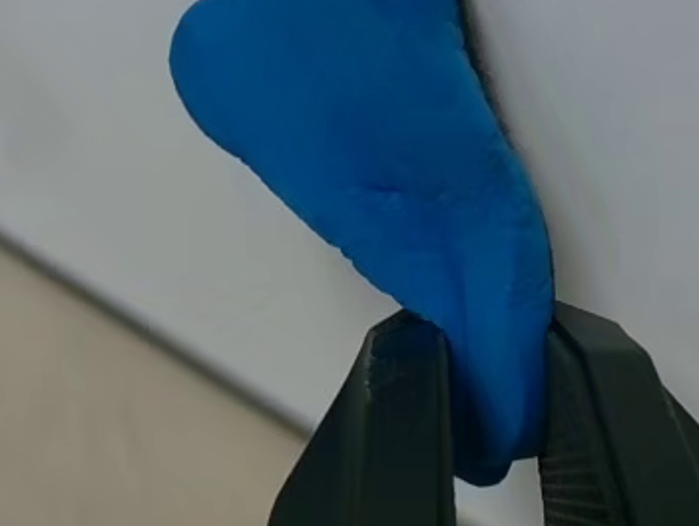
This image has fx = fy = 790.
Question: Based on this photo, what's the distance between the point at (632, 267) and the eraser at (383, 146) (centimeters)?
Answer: about 3.8cm

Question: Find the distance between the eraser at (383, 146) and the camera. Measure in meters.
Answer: about 0.093m

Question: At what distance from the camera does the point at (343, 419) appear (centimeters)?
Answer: about 7.3cm

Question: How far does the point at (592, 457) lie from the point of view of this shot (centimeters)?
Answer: about 6.9cm

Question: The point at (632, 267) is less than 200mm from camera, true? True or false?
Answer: true

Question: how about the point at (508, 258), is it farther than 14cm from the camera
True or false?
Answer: false

